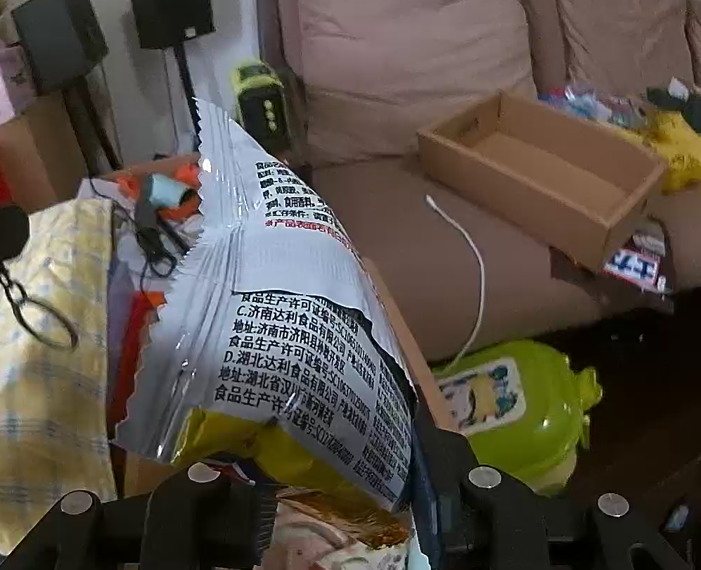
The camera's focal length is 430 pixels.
**Camera distance of the surface at 665,302 in cm?**
53.8

**Camera-to-surface at 560,241 range in cm?**
56.0

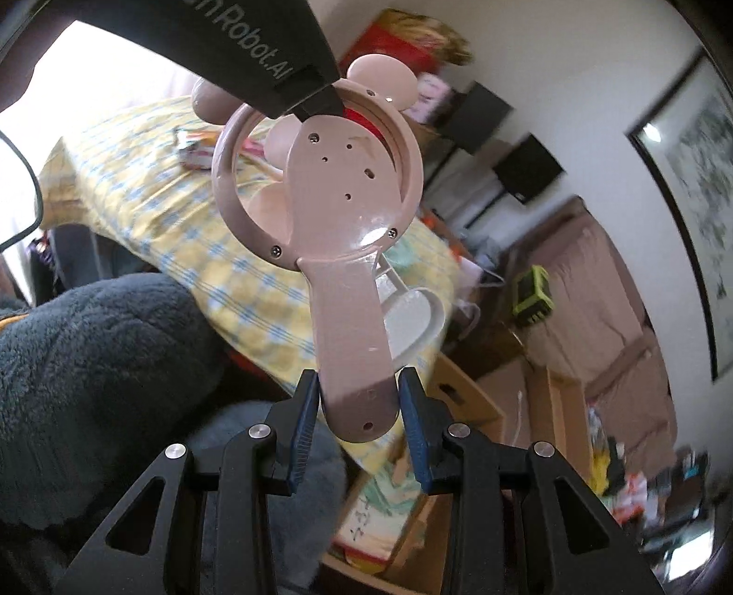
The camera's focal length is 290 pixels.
**Camera distance of the surface at 545,421 in cm?**
63.9

**Camera-to-surface at 201,129 range in cm?**
32.3

